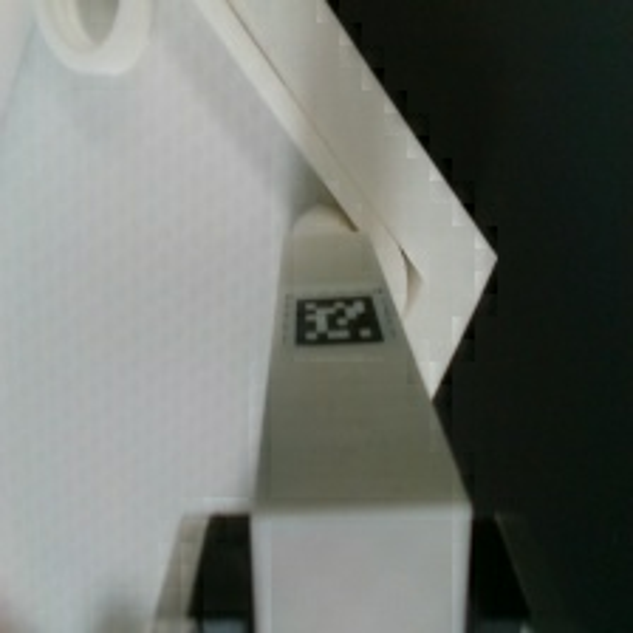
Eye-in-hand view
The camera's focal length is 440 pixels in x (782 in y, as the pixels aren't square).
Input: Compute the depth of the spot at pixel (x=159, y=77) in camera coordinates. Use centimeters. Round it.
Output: 18
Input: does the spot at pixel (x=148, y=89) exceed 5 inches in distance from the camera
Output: Yes.
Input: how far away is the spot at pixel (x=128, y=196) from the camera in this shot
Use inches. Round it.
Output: 7
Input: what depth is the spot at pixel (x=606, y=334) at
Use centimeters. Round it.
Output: 20
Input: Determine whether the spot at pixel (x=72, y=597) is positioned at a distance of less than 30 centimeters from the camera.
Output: Yes.
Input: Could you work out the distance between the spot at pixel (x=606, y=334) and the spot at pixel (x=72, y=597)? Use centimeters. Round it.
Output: 25
